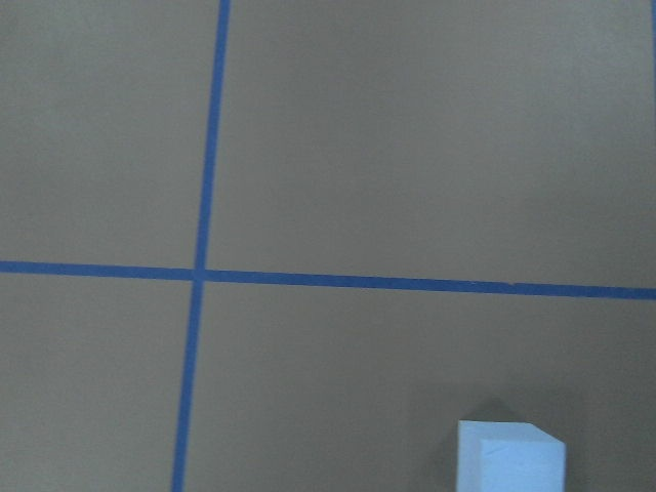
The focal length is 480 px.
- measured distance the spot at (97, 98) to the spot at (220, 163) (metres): 0.117
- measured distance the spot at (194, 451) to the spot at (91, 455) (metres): 0.080
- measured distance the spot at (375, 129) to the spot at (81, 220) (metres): 0.253
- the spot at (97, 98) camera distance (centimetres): 39.7
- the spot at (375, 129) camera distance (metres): 0.401
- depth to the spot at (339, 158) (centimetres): 39.8
